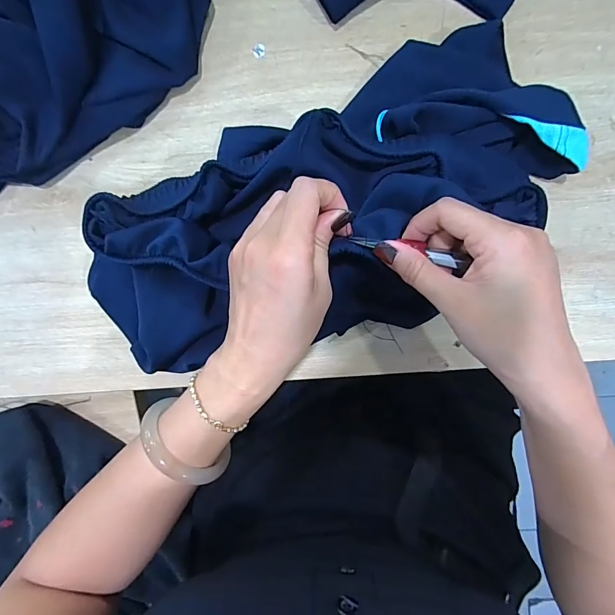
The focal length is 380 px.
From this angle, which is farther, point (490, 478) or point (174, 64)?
point (490, 478)

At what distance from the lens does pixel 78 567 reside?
25.0 cm

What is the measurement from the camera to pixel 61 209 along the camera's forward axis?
36.1 centimetres

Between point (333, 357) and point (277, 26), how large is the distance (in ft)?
0.992

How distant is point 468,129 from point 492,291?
171 millimetres

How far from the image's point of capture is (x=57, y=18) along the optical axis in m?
0.295

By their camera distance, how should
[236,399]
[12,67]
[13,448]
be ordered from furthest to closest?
1. [13,448]
2. [12,67]
3. [236,399]

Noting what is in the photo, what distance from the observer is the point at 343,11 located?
1.053ft

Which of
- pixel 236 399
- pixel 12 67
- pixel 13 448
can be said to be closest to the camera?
pixel 236 399

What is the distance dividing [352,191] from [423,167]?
0.057 m

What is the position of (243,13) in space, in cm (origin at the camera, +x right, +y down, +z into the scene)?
(-5.7, -26.2, 33.7)

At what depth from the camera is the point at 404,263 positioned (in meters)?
0.235

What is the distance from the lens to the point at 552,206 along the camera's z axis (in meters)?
0.338

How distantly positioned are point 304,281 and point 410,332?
17.3 cm

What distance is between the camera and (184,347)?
322mm

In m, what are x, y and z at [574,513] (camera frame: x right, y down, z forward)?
(0.171, 0.132, 0.244)

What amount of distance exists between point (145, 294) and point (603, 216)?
0.403 m

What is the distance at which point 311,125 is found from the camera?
28.3 cm

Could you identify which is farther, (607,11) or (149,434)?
(607,11)

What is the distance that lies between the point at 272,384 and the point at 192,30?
0.996 ft

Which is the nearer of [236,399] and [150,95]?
[236,399]

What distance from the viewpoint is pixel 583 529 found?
244mm

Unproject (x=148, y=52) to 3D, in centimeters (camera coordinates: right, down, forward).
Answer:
(-13.5, -21.6, 32.2)
